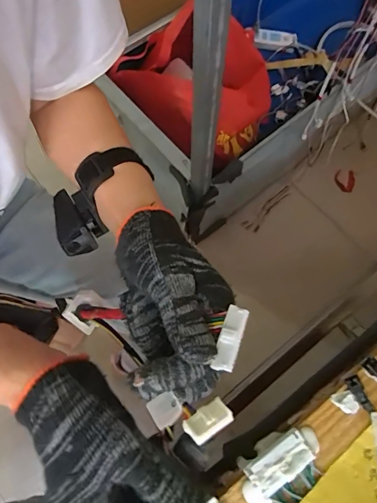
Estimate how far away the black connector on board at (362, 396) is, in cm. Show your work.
Opposite edges: (350, 376), (370, 413)
Physical size: about 2.5 cm
Apparent size = sqrt((370 - 350)^2 + (413 - 376)^2) = 42 px
Focal length: about 390 px
Distance = focal length * physical size / apparent size = 390 * 2.5 / 42 = 23.2 cm
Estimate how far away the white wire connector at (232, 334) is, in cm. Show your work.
Opposite edges: (236, 305), (218, 371)
Physical size: about 3.8 cm
Apparent size = sqrt((236 - 218)^2 + (371 - 305)^2) = 68 px
Distance = focal length * physical size / apparent size = 390 * 3.8 / 68 = 21.8 cm
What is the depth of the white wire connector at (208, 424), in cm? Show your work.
Opposite edges: (189, 436), (227, 406)
Physical size: about 2.3 cm
Apparent size = sqrt((227 - 189)^2 + (436 - 406)^2) = 48 px
Distance = focal length * physical size / apparent size = 390 * 2.3 / 48 = 18.7 cm
